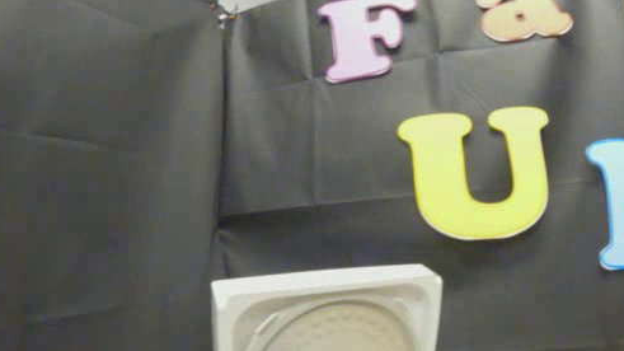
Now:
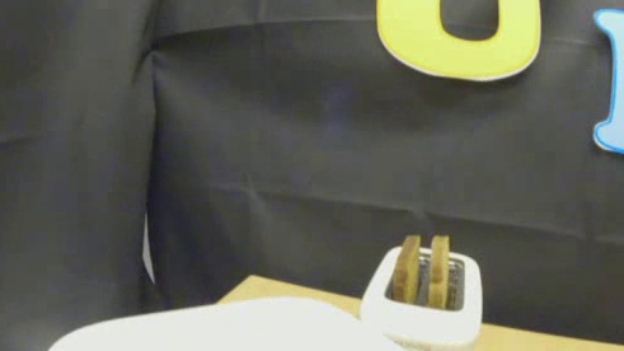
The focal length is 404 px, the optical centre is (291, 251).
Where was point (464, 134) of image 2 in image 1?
[498, 284]
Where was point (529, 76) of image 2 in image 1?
[543, 222]
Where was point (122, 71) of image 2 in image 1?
[197, 248]
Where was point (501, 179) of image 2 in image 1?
[532, 314]
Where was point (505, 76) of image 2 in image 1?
[525, 229]
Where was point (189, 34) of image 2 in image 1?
[256, 214]
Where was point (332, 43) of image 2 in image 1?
[380, 218]
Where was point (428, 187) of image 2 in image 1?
[476, 332]
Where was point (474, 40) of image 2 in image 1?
[496, 201]
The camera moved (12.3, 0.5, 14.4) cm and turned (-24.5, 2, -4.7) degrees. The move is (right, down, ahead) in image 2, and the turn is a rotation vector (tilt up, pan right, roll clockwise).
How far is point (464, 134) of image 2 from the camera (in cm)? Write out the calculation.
In image 1: (498, 284)
Lens distortion: too large to triangulate
Depth by eye ≈ 62.2 cm
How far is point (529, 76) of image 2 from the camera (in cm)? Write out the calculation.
In image 1: (543, 222)
Lens distortion: too large to triangulate
Depth by eye ≈ 53.5 cm
